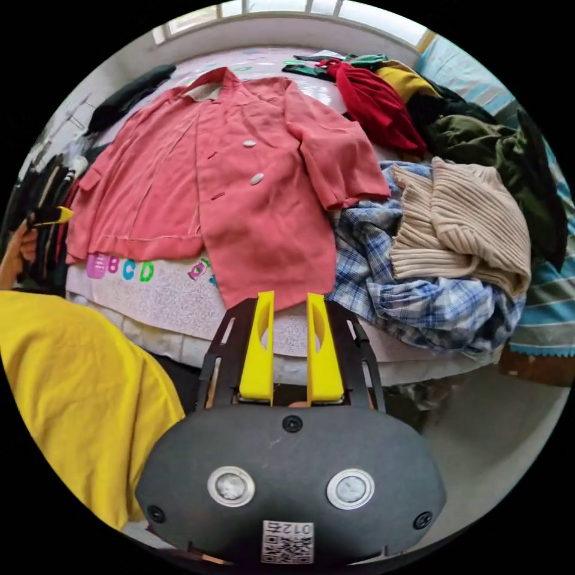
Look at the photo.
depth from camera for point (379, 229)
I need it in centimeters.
21.0
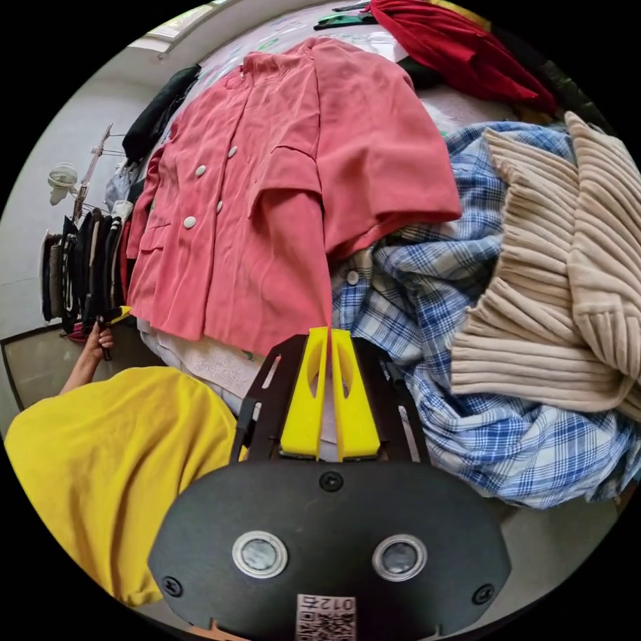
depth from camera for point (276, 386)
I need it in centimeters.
7.8
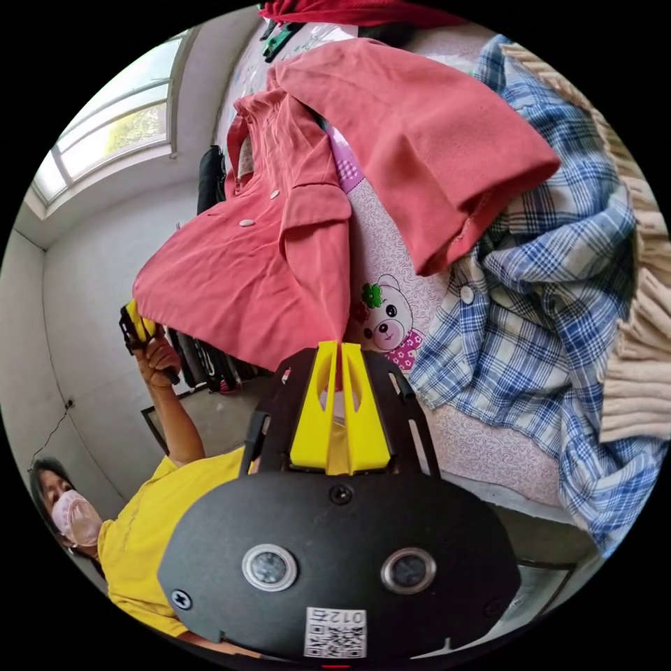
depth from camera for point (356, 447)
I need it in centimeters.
6.3
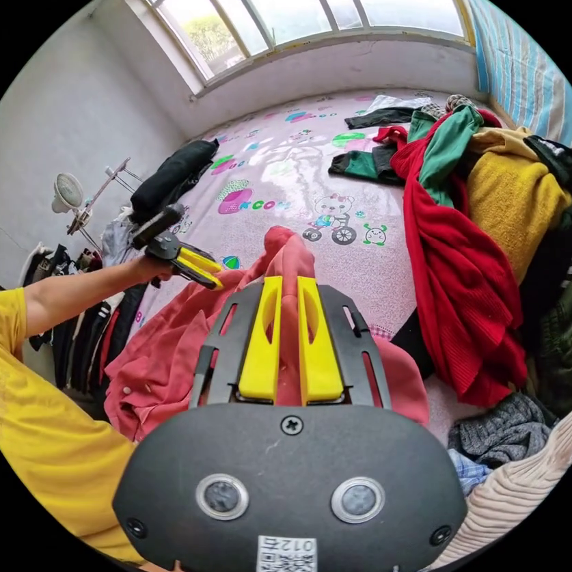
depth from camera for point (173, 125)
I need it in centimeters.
140.5
